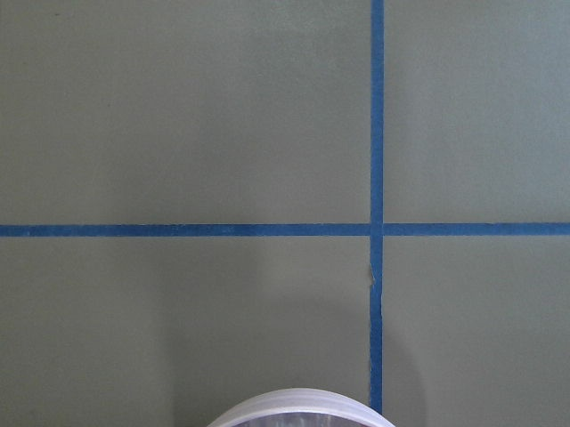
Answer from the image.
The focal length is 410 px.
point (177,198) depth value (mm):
338
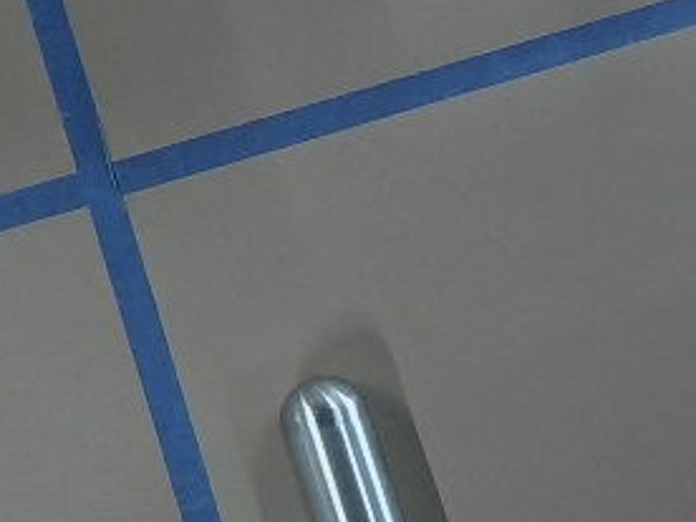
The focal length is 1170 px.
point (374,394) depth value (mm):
337
